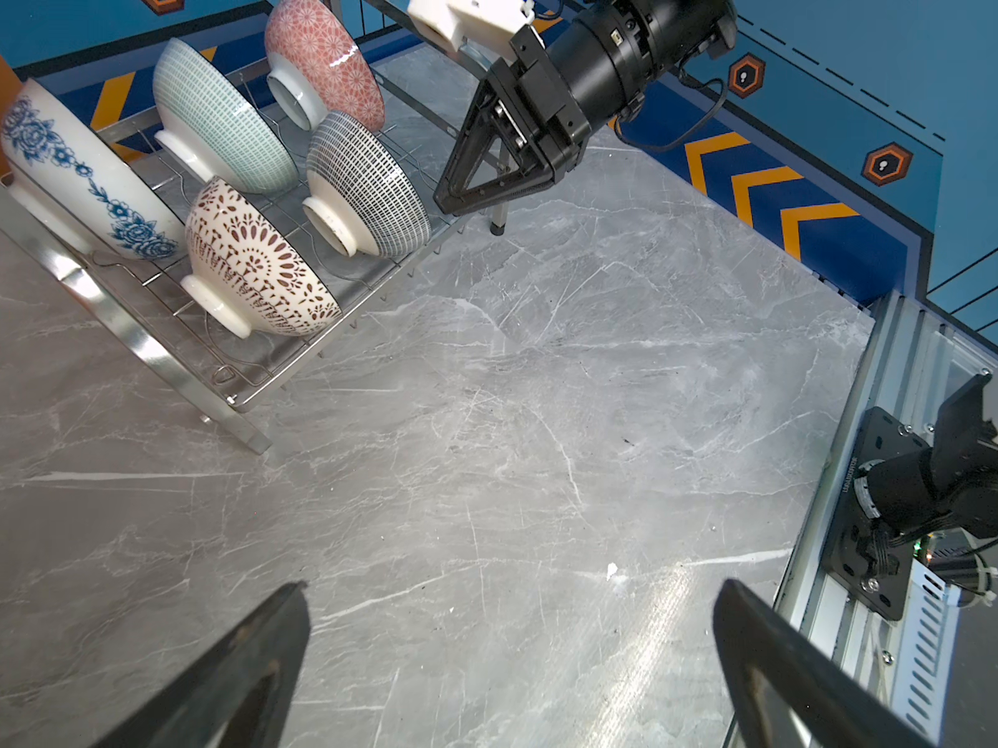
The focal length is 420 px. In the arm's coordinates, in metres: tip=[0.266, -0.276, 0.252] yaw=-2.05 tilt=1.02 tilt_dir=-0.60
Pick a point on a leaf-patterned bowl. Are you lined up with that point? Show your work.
Leaf-patterned bowl: at (251, 278)
Where the gripper would land, going straight down: (448, 624)
Error right in the picture ≈ -0.141 m
Error up in the picture ≈ 0.170 m
Picture right, in the arm's axes = (cos(yaw), sin(yaw)) = (cos(-2.05), sin(-2.05)) = (-0.461, -0.887)
Picture up, in the arm's axes = (-sin(yaw), cos(yaw)) = (0.887, -0.461)
Move = error right * picture right + error up * picture up = -0.141 * (-0.461, -0.887) + 0.170 * (0.887, -0.461) = (0.216, 0.047) m
Goal = tip + move = (0.266, -0.276) + (0.216, 0.047) = (0.482, -0.229) m
Distance to move = sqrt(0.216^2 + 0.047^2) = 0.221 m
Lined up (within 0.02 m)? 0.221 >= 0.02, so no
